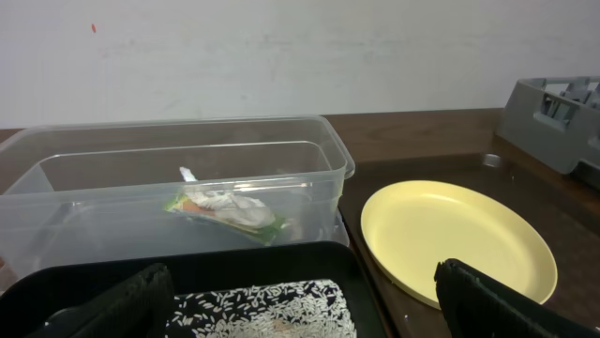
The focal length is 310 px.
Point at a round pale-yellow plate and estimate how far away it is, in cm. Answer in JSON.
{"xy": [432, 222], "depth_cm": 35.2}
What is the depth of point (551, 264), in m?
0.28
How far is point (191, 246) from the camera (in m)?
0.27
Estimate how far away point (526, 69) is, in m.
0.66
